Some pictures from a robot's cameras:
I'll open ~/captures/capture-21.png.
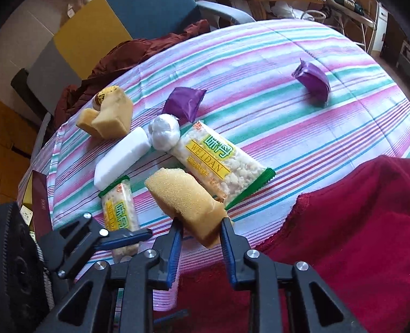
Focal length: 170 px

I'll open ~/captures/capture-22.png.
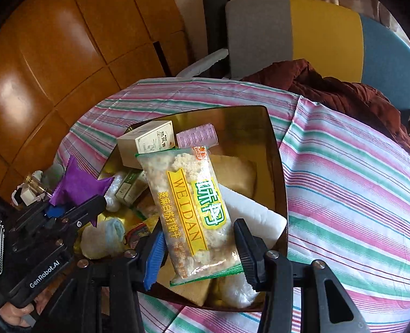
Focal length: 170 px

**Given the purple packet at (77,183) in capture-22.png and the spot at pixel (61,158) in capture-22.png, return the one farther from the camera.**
spot at pixel (61,158) in capture-22.png

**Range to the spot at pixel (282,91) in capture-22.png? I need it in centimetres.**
36.6

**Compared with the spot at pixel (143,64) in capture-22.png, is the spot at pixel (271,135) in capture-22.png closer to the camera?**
Yes

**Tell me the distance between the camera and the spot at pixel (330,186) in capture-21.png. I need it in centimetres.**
12.6

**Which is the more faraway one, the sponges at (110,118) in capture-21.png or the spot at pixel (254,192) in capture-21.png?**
sponges at (110,118) in capture-21.png

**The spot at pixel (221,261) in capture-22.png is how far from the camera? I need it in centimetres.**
10.1

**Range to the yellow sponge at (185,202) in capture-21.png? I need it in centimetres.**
9.9

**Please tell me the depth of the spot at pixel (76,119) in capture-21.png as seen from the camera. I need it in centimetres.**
36.0

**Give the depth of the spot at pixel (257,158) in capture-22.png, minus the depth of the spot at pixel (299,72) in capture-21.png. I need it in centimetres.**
8.0

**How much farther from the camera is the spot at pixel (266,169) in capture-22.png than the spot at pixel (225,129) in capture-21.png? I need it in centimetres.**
3.7

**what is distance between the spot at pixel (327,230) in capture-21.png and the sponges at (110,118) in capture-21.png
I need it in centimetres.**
30.5

